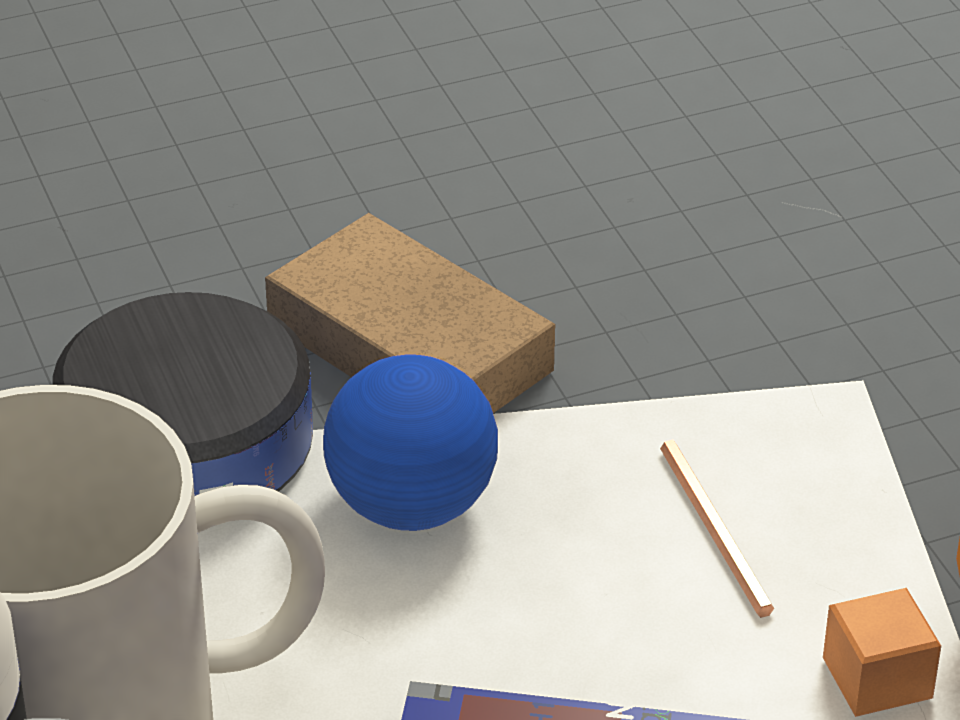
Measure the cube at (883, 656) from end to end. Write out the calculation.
True size ≈ 3.4 cm
Endpoints: (869, 596), (895, 706)
Apparent size = √((895 − 869)² + (706 − 596)²) = 113 px
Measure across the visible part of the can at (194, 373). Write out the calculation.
True size ≈ 8.4 cm
Endpoints: (112, 310), (305, 460)
Apparent size = √((305 − 112)² + (460 − 310)²) = 244 px
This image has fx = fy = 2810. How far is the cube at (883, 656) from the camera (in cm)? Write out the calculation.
Distance = focal length × true size ÷ apparent size = 2810 × 3.4 ÷ 113 = 84.5 cm
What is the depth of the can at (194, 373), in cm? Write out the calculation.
Distance = focal length × true size ÷ apparent size = 2810 × 8.4 ÷ 244 = 96.7 cm
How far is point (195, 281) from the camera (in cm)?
101.8
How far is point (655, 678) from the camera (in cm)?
86.9
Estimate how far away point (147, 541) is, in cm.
84.0
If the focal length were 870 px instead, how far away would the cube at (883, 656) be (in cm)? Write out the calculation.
Distance = focal length × true size ÷ apparent size = 870 × 3.4 ÷ 113 = 26.2 cm
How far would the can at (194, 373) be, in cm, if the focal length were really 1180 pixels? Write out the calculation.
Distance = focal length × true size ÷ apparent size = 1180 × 8.4 ÷ 244 = 40.6 cm
